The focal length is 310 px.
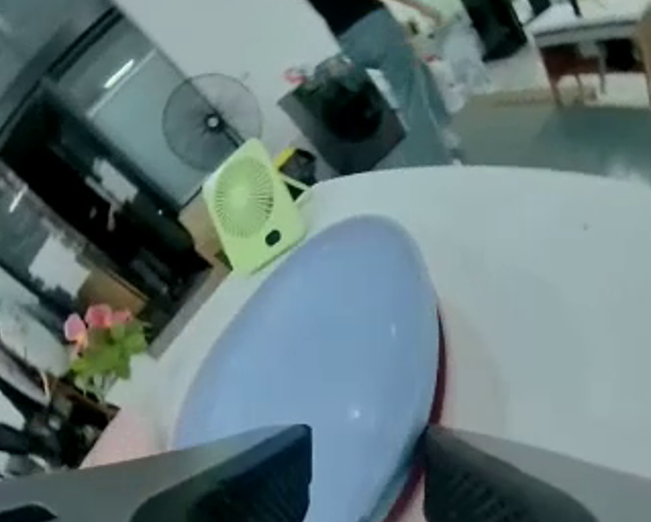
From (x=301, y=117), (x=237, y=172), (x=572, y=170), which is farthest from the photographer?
(x=301, y=117)

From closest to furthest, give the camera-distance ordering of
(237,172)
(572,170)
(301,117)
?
(237,172)
(572,170)
(301,117)

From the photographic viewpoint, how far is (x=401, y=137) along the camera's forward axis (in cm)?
286.0

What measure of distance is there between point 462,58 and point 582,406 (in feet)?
13.743

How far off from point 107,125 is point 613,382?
12.983 ft

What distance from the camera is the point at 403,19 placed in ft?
11.022

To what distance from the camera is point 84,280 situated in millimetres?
3161

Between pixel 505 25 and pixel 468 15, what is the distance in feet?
1.793

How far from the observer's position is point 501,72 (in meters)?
3.226

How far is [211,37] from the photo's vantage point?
2731 mm

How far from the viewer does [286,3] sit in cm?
285.8

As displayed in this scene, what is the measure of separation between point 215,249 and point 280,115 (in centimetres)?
162.4

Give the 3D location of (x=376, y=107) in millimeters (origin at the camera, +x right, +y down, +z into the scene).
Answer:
(442, -1419, 2674)

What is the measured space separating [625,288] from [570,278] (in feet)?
0.121

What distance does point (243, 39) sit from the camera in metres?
2.847

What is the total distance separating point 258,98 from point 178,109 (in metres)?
0.814

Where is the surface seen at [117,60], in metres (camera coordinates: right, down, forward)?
(-2.192, -2.083, 2.678)

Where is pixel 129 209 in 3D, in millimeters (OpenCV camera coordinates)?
(-2151, -583, 3167)

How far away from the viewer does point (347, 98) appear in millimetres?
2559

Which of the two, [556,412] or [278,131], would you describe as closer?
[556,412]

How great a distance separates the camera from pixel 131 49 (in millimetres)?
2700

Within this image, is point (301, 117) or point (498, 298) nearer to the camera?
point (498, 298)
